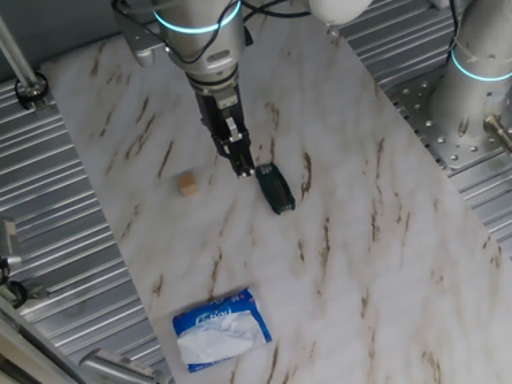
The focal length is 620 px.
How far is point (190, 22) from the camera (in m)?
0.679
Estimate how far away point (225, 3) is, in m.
0.681
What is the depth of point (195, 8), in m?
0.663
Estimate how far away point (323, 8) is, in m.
0.640
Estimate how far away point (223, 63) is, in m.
0.750
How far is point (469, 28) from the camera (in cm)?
102.7
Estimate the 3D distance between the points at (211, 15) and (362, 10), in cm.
16.5
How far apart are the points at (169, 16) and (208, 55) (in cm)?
6.7
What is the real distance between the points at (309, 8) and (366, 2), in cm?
6.3
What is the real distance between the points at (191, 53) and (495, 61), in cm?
55.4
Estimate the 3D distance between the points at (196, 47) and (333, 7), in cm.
17.6
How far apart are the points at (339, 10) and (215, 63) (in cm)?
17.9
